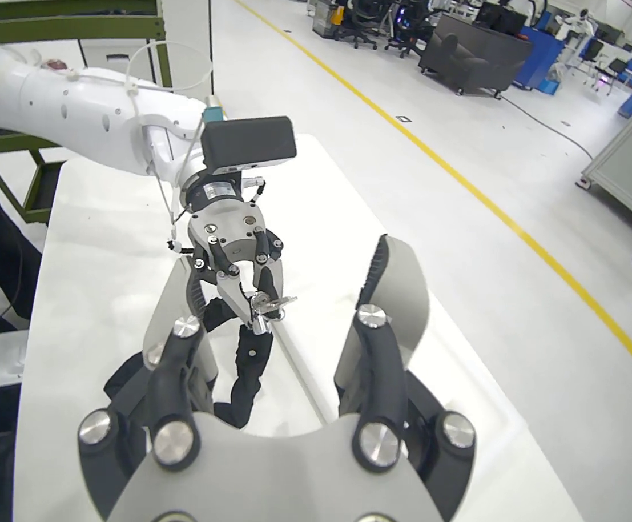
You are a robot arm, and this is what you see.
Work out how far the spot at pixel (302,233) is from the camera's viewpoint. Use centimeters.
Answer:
50.3 cm
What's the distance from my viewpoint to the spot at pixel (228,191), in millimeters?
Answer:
254 mm
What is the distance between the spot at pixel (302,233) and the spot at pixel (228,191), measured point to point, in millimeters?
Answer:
255 mm
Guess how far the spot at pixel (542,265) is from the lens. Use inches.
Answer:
63.7 in
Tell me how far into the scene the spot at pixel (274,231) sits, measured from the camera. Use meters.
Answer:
0.495 m
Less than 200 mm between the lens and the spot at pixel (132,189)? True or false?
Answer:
False
